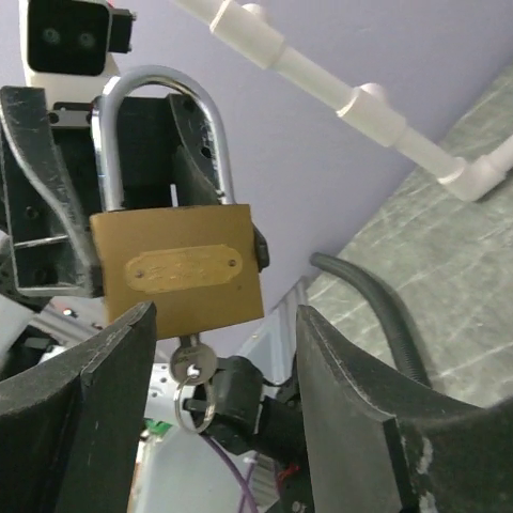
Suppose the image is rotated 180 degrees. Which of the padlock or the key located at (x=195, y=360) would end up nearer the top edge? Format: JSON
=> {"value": "the key"}
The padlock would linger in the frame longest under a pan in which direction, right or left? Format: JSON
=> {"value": "left"}
